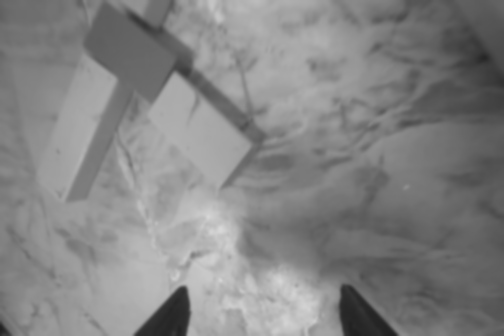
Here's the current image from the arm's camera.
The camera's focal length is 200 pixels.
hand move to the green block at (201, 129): 3.7 centimetres left, 6.1 centimetres up and 5.0 centimetres forward.
